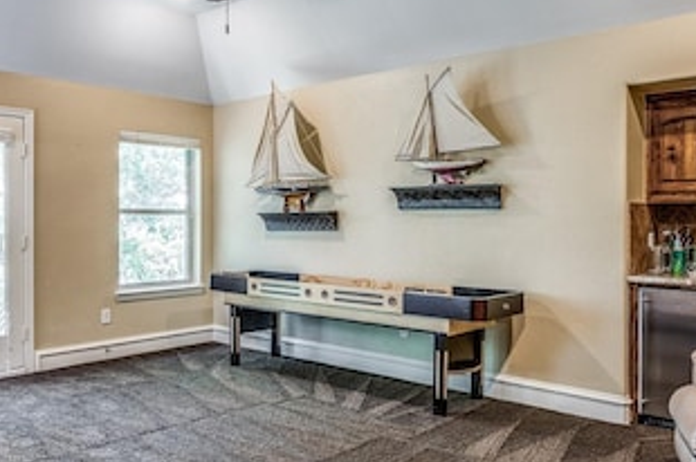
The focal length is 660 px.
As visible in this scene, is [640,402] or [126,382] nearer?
[640,402]

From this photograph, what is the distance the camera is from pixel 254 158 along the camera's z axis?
6.16 m

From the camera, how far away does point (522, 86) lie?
4.56 m

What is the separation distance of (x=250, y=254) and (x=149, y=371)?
1.52 metres

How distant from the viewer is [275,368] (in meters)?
5.63

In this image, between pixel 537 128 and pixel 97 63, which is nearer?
pixel 537 128

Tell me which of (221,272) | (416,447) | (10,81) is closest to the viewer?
(416,447)

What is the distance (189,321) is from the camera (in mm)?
6645

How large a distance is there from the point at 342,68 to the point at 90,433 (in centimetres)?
337

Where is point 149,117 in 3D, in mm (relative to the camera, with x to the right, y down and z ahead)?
(-1886, -1077, 6260)

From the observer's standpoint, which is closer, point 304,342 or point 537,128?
point 537,128

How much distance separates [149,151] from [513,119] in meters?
3.58

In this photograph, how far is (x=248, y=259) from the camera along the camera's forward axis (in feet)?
21.4

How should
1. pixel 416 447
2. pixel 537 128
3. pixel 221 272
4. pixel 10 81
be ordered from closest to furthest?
1. pixel 416 447
2. pixel 537 128
3. pixel 10 81
4. pixel 221 272

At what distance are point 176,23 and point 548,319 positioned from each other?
409cm

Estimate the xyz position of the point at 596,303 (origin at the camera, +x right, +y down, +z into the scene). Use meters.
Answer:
(1.62, 0.48, 4.25)

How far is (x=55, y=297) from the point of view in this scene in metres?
5.64

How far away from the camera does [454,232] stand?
5.00 metres

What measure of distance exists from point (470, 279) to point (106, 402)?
2.76 meters

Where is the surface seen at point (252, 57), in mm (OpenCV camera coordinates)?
(-864, -1579, 5966)

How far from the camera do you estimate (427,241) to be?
17.0ft

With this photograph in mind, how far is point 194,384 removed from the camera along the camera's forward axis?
5.11m

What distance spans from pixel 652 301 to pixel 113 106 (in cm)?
474
